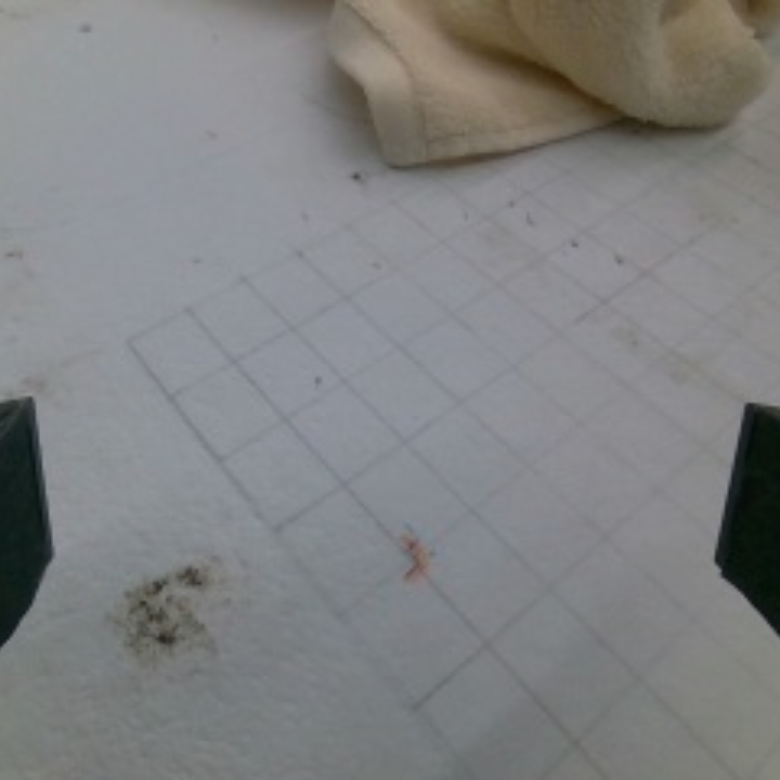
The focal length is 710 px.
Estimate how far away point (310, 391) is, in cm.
18.6
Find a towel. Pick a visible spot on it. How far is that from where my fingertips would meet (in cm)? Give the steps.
Where the fingertips would meet: at (372, 436), depth ≈ 11.4 cm
Towel: at (492, 76), depth ≈ 24.9 cm
Forward = object depth − fingertip depth = 24.9 − 11.4 = 13.5 cm
Right of the fingertips ≈ 5.4 cm
Down from the fingertips ≈ -11.9 cm
Straight-line distance = √(forward² + right² + down²) = √(13.5² + 5.4² + (-11.9)²) = 18.8 cm
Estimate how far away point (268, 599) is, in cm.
15.2
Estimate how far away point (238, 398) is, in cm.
18.4
